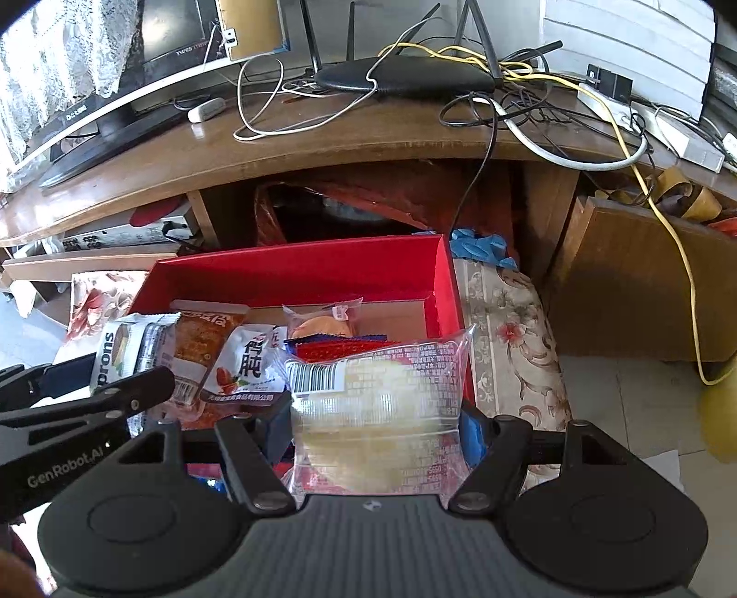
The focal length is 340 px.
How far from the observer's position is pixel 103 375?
0.511 ft

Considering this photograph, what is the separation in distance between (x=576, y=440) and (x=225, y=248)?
1.341 ft

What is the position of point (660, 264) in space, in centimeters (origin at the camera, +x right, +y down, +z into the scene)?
(30.3, -5.8, 26.2)

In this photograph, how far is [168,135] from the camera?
398mm

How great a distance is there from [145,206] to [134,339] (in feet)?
1.050

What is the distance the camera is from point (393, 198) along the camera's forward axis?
0.375 m

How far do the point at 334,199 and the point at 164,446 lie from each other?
0.352 metres

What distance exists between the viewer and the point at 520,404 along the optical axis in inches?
9.67

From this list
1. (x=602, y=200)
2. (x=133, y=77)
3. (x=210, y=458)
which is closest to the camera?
(x=210, y=458)

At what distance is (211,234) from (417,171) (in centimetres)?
25.9

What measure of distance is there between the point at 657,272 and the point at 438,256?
250mm

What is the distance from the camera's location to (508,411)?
244mm

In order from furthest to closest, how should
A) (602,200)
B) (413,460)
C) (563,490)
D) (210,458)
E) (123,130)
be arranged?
(123,130) → (602,200) → (413,460) → (210,458) → (563,490)

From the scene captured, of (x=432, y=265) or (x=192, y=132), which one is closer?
(x=432, y=265)

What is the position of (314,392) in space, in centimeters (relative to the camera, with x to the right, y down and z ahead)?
(-2.1, 2.6, 12.0)

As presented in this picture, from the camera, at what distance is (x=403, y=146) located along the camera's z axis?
265 millimetres

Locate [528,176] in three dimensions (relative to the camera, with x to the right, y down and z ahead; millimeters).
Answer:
(218, -201, 415)

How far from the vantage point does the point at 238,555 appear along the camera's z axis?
0.040 meters

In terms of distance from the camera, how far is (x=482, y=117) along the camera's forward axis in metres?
0.275

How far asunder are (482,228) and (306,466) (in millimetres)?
403

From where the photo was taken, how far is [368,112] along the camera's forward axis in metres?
0.317

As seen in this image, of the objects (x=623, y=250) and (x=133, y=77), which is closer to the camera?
(x=623, y=250)

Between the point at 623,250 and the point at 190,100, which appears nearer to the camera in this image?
the point at 623,250
